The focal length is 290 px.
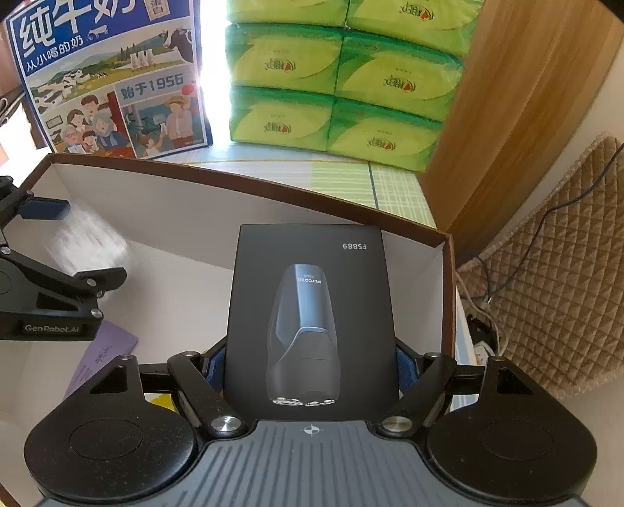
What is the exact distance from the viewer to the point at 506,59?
298 mm

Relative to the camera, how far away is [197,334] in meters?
0.231

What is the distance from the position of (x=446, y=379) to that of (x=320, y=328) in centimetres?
5.6

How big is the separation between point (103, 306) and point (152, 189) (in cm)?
13.2

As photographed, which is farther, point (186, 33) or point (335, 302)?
point (186, 33)

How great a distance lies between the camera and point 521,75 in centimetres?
31.9

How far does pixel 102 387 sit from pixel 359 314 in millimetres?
102

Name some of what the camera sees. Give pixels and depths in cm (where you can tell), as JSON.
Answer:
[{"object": "matte black shaver box", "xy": [312, 312], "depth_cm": 12.1}, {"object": "blue milk carton", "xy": [113, 78], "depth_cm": 21.4}, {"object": "flat purple card", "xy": [101, 358]}]

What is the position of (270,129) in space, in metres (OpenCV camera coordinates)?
(-0.051, -0.177, 0.336)

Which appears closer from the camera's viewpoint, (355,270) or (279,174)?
(355,270)

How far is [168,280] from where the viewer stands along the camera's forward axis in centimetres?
25.0

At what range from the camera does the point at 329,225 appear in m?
0.144

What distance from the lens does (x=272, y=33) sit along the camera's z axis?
233 mm

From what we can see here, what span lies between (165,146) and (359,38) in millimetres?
272

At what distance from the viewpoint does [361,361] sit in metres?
0.113

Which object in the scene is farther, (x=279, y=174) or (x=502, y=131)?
(x=502, y=131)

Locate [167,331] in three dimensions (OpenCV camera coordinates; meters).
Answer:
(-0.125, 0.054, 0.228)

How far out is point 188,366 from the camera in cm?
8.4
